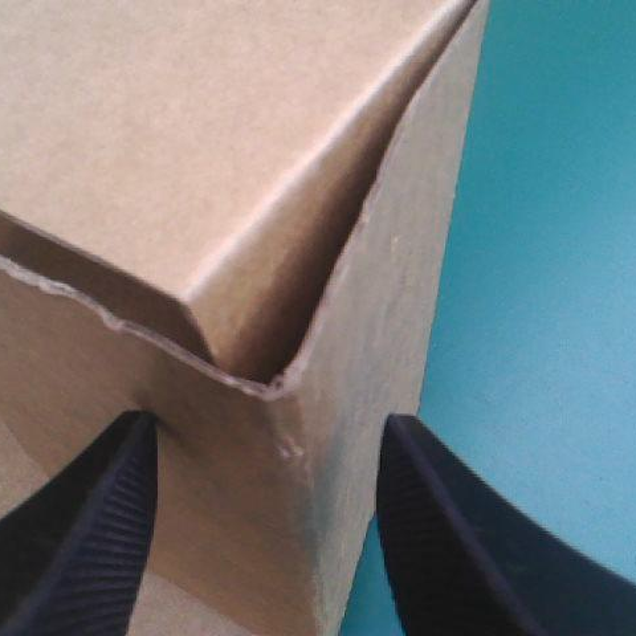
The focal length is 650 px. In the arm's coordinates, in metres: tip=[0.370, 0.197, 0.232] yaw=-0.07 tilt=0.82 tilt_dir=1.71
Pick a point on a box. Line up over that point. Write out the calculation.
Box: at (105, 133)
Spot straight below the gripper: (268, 459)
Offset right in the image ≈ -0.019 m
Offset up in the image ≈ 0.045 m
Image right, in the arm's axes = (cos(yaw), sin(yaw)) = (cos(-0.07), sin(-0.07)) = (0.998, -0.070)
Image up, in the arm's axes = (-sin(yaw), cos(yaw)) = (0.070, 0.998)
Move = offset right × image right + offset up × image up = -0.019 × (0.998, -0.070) + 0.045 × (0.070, 0.998) = (-0.016, 0.046) m
Target = tip + move = (0.370, 0.197) + (-0.016, 0.046) = (0.354, 0.243) m
Distance to move = √((-0.016)² + 0.046²) = 0.049 m
Lined up to begin with (within 0.02 m)? 0.049 ≥ 0.02, so no
